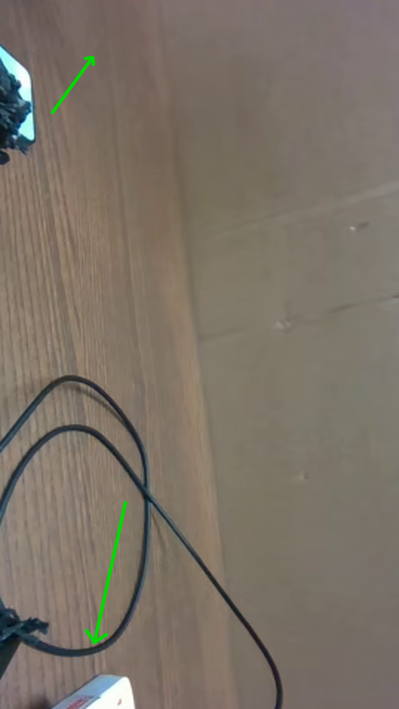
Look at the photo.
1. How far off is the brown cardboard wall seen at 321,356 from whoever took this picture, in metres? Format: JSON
{"value_m": 0.597}
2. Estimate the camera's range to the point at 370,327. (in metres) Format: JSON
{"value_m": 0.581}
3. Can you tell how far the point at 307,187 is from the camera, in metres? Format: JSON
{"value_m": 0.647}
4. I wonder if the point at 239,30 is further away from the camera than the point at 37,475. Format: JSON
{"value": true}
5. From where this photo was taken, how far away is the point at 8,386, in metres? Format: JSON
{"value_m": 0.335}
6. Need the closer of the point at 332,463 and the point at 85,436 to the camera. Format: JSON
{"value": "point at 85,436"}
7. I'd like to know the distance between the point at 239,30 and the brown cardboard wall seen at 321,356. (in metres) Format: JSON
{"value_m": 0.510}
